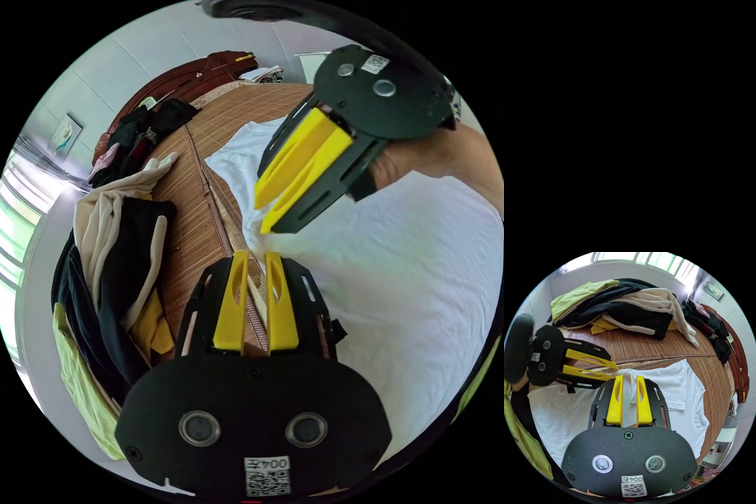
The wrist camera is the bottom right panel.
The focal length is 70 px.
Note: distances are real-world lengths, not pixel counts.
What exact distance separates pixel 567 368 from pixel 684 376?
335 mm

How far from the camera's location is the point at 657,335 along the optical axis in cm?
25.5

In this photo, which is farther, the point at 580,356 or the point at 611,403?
the point at 580,356

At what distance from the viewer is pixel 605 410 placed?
0.223 ft

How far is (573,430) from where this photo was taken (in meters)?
0.126

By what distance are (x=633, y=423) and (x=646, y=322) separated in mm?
349

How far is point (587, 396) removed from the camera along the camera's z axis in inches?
6.49

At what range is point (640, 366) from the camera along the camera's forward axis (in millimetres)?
224

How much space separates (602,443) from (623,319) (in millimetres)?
321

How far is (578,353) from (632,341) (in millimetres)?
205

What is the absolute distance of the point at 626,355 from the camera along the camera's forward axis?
22.5cm

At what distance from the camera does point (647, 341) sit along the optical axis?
0.859 feet

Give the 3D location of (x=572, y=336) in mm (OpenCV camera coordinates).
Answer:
(-234, -172, 205)

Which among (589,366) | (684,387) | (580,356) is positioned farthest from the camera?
(684,387)

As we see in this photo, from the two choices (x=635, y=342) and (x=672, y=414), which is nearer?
(x=672, y=414)

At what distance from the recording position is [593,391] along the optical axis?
0.566 feet

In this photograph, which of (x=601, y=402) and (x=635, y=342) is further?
(x=635, y=342)

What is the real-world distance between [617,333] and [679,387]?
0.303m

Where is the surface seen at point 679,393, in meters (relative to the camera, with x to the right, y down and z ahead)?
(0.170, 0.046, 0.221)

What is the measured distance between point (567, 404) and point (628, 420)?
0.169m

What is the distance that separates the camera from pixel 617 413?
6.6 cm

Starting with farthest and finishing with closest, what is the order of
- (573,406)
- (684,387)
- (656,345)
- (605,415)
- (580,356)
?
(656,345) > (684,387) > (573,406) > (580,356) > (605,415)

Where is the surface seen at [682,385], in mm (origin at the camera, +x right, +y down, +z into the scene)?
(191, 19, 229)
